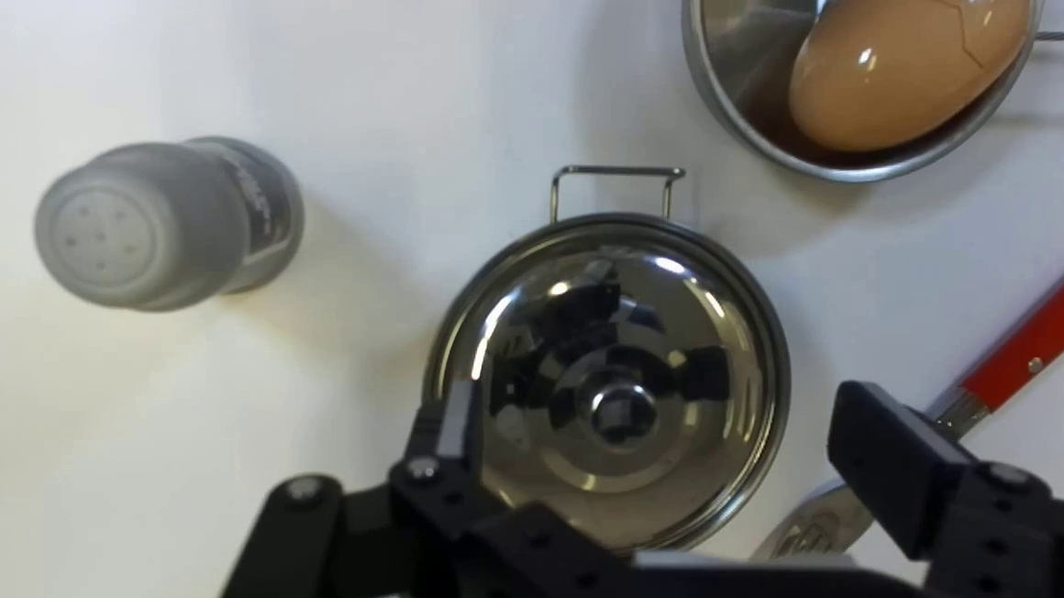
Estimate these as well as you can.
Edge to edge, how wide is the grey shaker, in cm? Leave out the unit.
3.6
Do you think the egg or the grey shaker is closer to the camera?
grey shaker
